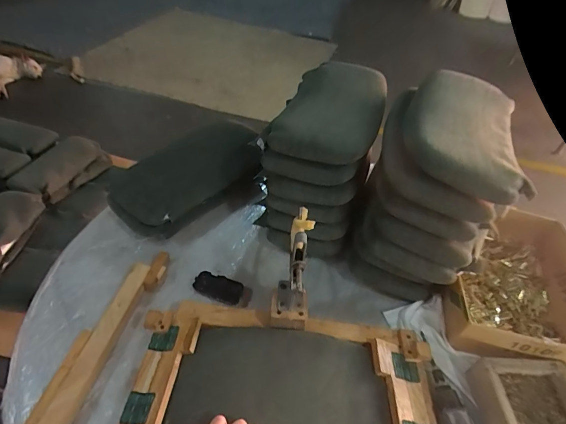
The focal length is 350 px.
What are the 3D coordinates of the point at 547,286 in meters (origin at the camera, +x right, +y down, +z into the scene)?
(0.639, 0.180, 0.856)

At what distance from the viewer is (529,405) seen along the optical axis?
656 mm

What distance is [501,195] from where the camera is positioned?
585 millimetres

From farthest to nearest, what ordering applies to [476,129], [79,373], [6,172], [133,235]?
[6,172] → [133,235] → [476,129] → [79,373]

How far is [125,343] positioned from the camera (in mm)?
693

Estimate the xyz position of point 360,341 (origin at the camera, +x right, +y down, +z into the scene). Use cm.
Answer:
(14.8, 24.9, 68.2)

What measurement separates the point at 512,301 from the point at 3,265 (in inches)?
71.69

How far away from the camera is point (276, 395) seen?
1.951 feet

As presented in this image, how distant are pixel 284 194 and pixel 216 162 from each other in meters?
0.218

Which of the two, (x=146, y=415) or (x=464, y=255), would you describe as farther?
(x=464, y=255)

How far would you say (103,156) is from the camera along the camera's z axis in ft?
6.040

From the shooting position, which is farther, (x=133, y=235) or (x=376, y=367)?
(x=133, y=235)

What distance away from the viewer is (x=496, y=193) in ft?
1.921

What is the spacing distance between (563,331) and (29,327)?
1.154m

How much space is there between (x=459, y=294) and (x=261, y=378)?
43.9cm

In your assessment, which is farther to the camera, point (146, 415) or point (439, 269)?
point (439, 269)

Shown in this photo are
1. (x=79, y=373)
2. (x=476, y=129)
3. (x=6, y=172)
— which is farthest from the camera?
(x=6, y=172)

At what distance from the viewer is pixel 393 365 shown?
25.31 inches

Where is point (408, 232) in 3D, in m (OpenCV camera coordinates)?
(0.242, 0.040, 0.684)

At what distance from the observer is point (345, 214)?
0.777 m

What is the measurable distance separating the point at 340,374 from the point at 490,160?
45.6 cm

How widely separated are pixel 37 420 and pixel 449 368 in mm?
743

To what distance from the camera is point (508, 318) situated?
80.2 cm
